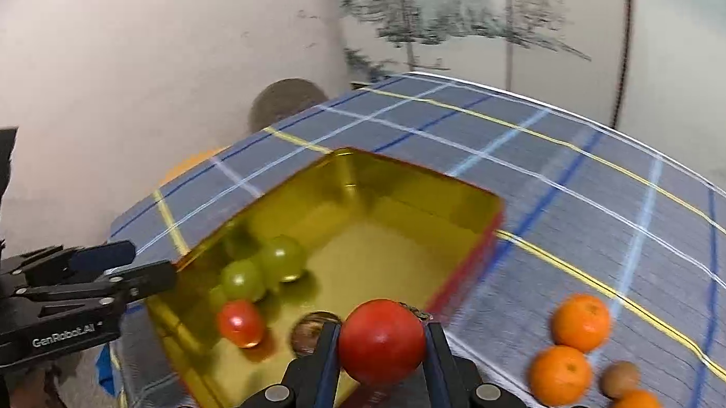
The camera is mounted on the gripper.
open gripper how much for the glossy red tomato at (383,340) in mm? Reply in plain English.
Maybe 29 millimetres.

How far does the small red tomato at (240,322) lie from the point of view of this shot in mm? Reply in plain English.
Looks like 200 millimetres.

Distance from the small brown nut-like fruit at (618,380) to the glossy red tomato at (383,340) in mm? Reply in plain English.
approx 157 millimetres

